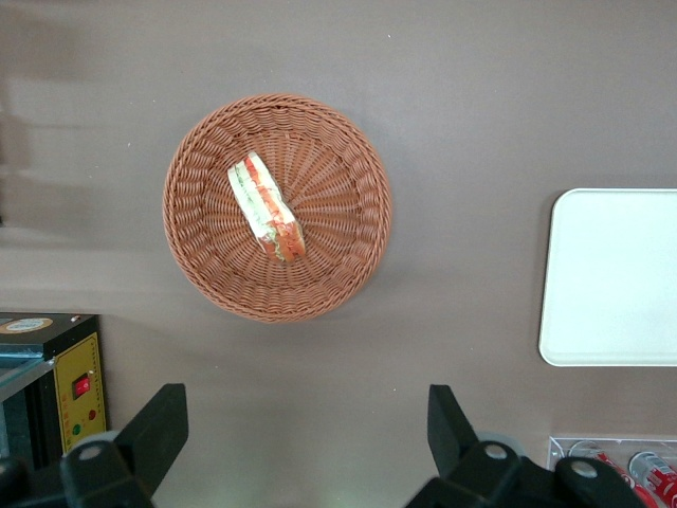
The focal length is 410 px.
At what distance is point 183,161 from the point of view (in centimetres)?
51.9

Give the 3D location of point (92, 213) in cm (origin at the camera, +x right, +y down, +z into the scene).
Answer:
(-35.5, -6.6, 58.2)

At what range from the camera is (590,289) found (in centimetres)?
60.1

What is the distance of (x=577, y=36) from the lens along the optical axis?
539 mm

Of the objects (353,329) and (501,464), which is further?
(353,329)

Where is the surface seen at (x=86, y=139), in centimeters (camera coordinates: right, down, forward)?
(-35.3, -16.6, 56.4)

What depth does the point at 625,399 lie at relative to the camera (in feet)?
2.086

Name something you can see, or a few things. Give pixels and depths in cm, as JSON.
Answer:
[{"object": "yellow panel", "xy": [63, 393], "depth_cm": 53.7}]

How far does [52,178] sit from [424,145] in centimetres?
52.3

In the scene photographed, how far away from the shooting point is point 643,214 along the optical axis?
580 mm

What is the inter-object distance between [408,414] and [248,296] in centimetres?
31.1

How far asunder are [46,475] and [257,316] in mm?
449

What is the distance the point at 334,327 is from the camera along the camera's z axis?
0.614 metres

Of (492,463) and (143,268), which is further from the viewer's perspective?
(143,268)

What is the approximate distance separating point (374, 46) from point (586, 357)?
548 mm

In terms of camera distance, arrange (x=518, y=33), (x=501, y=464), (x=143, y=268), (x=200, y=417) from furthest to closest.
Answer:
1. (x=200, y=417)
2. (x=143, y=268)
3. (x=518, y=33)
4. (x=501, y=464)

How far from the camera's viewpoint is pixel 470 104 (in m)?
0.555

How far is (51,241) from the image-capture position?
590 mm
